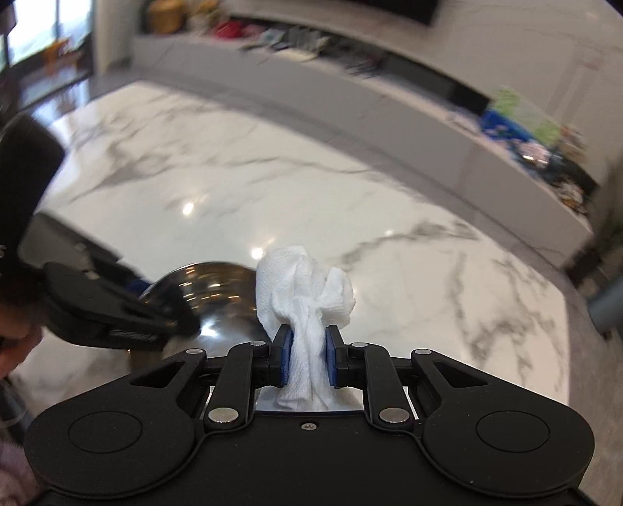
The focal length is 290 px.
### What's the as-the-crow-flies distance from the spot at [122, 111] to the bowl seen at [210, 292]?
56.8 cm

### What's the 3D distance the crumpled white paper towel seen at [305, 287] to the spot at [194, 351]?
7.3 cm

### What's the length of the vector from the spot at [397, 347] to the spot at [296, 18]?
182.9 cm

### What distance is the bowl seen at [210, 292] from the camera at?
22.9 cm

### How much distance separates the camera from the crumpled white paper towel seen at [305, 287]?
15.0 cm

